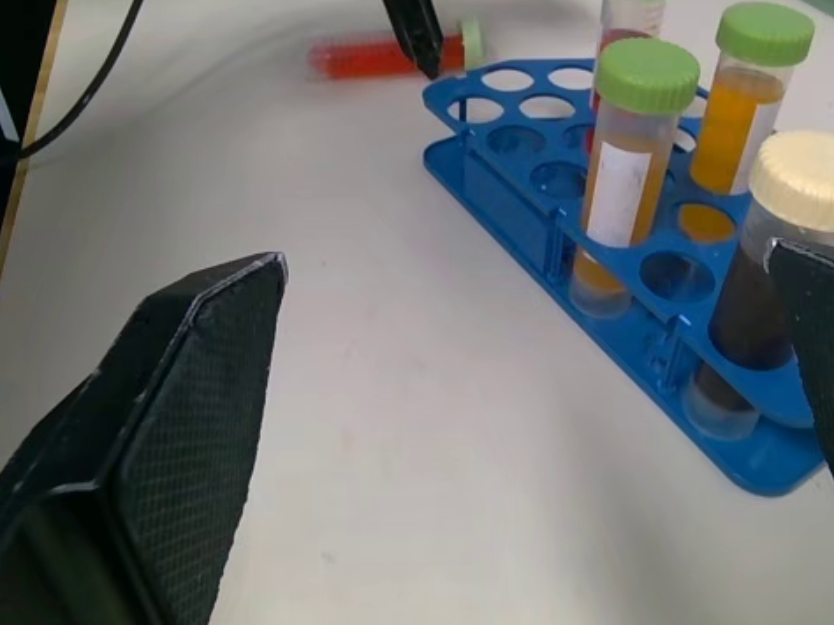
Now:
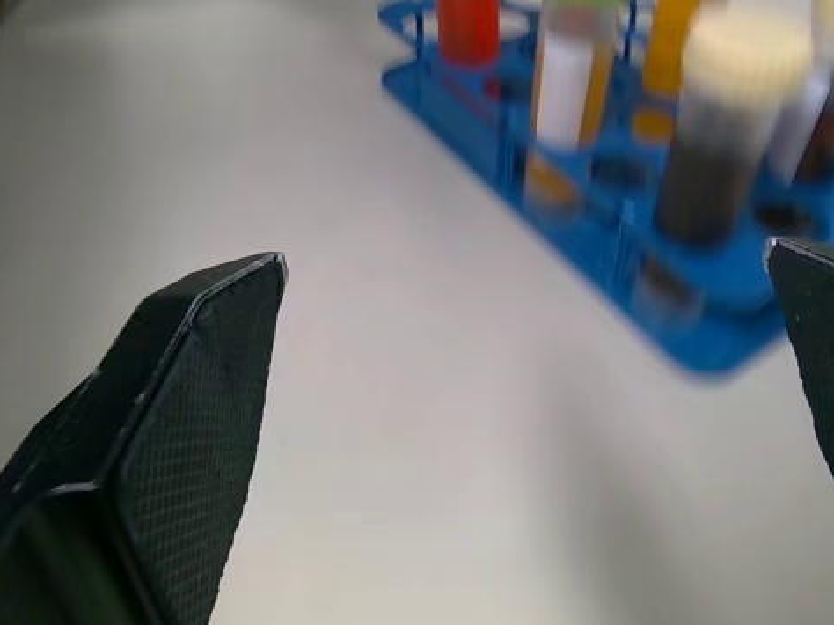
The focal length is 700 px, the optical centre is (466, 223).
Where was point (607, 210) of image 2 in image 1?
[660, 317]
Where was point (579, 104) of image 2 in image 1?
[632, 205]
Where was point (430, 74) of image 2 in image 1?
[474, 158]
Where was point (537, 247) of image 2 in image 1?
[584, 342]
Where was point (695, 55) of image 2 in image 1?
[762, 178]
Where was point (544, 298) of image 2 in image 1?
[593, 399]
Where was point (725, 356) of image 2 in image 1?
[779, 473]
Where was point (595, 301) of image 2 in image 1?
[645, 404]
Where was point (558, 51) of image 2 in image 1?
[614, 159]
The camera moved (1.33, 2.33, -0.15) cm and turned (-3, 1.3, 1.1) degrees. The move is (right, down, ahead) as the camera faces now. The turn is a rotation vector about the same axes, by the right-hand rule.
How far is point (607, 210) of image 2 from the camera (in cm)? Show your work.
Same point in image 1: (660, 317)
Lens distortion: small
With the camera's turn undone = (660, 317) rotated by (3, -1.3, -1.1) degrees = (643, 276)
Disparity in y = 276 - 210 = 66 px
Pixels from centre = 276 - 223 = 53 px
Depth = (focal length * move down - pixels from centre * move ahead) / disparity = (700 * 2.33 - 53 * (-0.15)) / 66 = (1631 - (-7.95)) / 66 = 1638.95 / 66 = 24.8 cm
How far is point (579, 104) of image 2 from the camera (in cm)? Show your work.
Same point in image 1: (632, 205)
Lens distortion: small
With the camera's turn undone = (632, 205) rotated by (3, -1.3, -1.1) degrees = (615, 165)
Disparity in y = 165 - 104 = 61 px
Pixels from centre = 165 - 223 = -58 px
Depth = (focal length * move down - pixels from centre * move ahead) / disparity = (700 * 2.33 - (-58) * (-0.15)) / 61 = (1631 - 8.7) / 61 = 1622.3 / 61 = 26.6 cm
